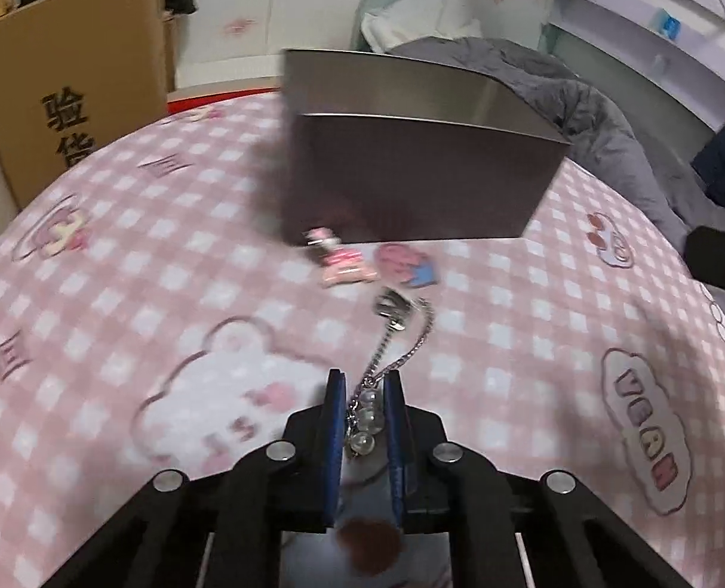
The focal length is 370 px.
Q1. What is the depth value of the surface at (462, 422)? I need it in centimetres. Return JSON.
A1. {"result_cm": 13.0}

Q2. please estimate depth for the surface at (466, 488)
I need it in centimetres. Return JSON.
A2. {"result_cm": 6.6}

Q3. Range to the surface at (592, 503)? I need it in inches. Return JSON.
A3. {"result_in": 2.2}

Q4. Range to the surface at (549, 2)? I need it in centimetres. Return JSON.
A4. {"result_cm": 135.8}

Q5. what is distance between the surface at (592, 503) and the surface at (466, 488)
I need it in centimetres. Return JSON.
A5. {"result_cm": 2.8}

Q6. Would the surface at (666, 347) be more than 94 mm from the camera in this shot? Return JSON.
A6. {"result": true}

